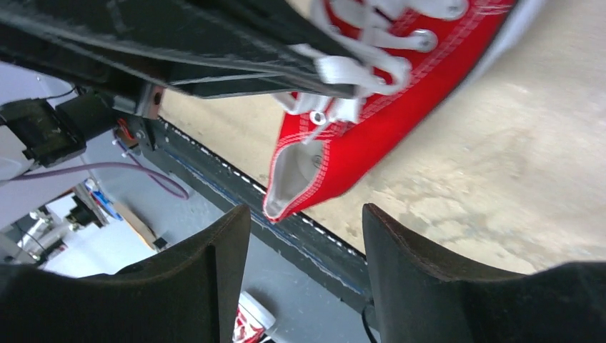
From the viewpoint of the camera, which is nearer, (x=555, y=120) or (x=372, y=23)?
(x=372, y=23)

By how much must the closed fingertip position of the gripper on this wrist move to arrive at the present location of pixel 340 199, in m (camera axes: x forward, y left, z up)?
(0.153, -0.032, -0.007)

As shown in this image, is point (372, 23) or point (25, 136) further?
point (25, 136)

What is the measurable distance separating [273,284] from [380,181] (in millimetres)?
359

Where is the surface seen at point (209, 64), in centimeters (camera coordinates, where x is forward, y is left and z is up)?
(9.8, 3.2, 3.6)

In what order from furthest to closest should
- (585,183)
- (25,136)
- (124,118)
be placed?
(124,118) > (25,136) > (585,183)

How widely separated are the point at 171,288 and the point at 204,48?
6.9 cm

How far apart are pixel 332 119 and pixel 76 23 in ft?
0.394

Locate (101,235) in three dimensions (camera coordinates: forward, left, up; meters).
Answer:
(2.054, 1.383, -0.391)

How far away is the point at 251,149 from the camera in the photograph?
34.1 cm

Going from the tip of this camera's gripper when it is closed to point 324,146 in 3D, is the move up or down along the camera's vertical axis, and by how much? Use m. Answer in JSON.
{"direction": "up", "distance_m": 0.034}

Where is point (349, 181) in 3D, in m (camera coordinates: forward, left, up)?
(0.217, -0.029, -0.003)

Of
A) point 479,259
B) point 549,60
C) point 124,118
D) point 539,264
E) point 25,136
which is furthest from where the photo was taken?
point 124,118

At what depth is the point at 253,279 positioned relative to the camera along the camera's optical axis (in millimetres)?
590

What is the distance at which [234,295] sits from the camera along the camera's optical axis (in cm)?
11.5

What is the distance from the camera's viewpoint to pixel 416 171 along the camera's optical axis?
22.9 cm

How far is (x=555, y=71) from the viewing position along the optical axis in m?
0.146

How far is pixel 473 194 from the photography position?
21.3 centimetres

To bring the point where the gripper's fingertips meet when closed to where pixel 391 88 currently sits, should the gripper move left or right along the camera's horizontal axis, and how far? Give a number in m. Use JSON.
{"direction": "right", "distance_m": 0.035}

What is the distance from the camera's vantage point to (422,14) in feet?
0.410

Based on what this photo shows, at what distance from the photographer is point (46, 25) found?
66 millimetres

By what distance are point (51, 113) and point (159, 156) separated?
14.7 cm

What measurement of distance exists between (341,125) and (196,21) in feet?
0.341

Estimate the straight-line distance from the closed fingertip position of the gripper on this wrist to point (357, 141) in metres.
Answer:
0.059

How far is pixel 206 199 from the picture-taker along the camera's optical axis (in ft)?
1.599

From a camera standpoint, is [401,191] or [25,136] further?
[25,136]

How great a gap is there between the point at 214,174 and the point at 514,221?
0.351 m
